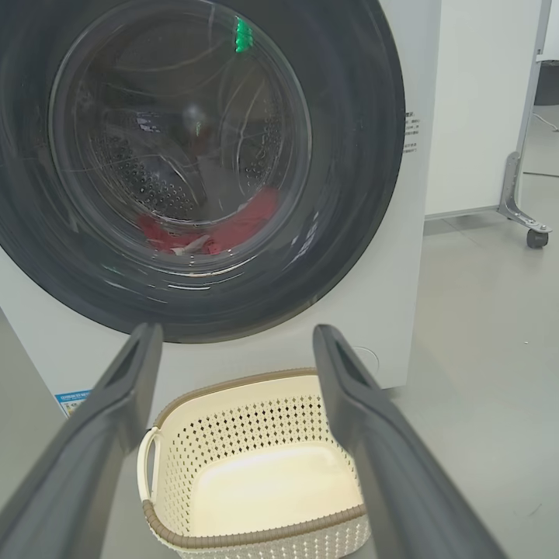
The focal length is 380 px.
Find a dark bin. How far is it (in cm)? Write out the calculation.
Position in the image: (556, 68)
Opposite edges: (551, 105), (558, 60)
Apparent size = √((558 - 551)² + (105 - 60)²) = 46 px
True size ≈ 27.4 cm
Distance from the camera = focal length × true size / apparent size = 380 × 27.4 / 46 = 226.3 cm
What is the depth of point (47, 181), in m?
0.440
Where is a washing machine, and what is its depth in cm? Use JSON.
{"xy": [169, 144], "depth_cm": 48.0}
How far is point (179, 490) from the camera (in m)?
0.522
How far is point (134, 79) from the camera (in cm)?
43.2
